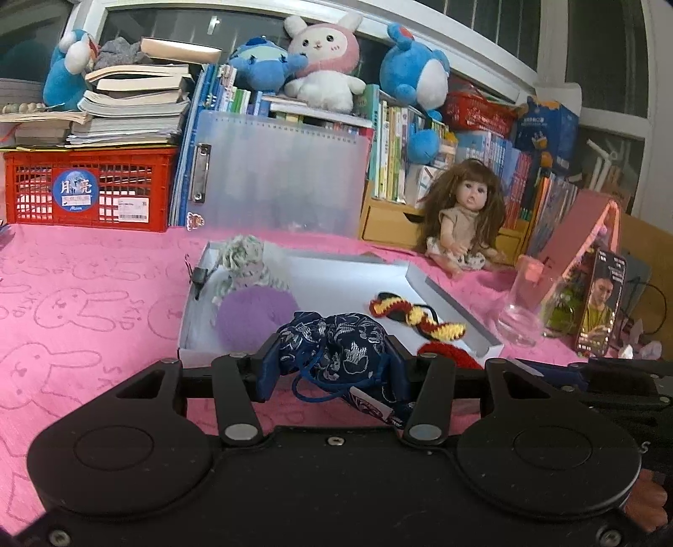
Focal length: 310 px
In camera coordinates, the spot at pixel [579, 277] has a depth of 40cm.
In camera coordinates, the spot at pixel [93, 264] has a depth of 32cm.
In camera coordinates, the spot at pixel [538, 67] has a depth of 77cm.
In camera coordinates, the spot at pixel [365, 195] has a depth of 62cm.
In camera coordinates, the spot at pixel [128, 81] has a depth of 36cm.
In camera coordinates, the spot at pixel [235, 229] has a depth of 53cm.
